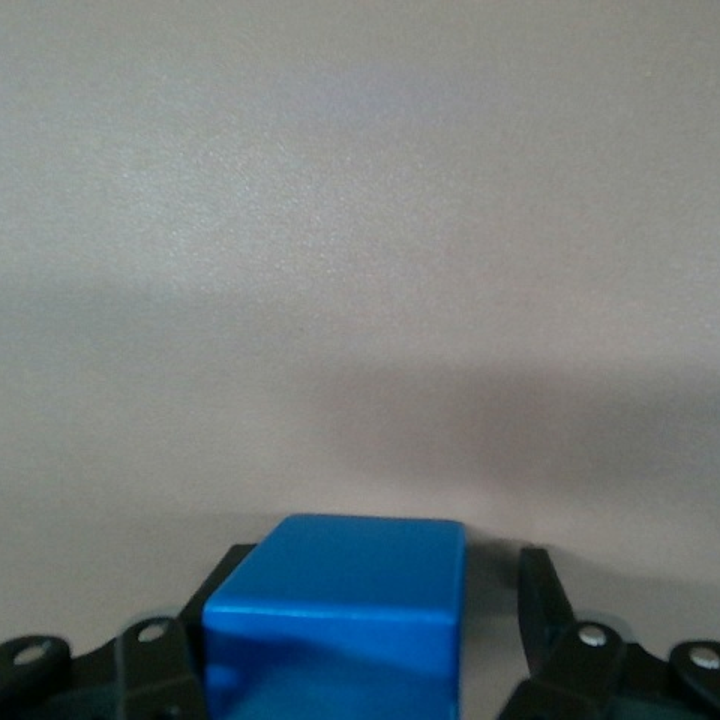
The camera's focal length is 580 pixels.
Q1. Fingertips to the blue block at (341, 614), what's the distance? No need to be exact.
A1. It's 2 inches.

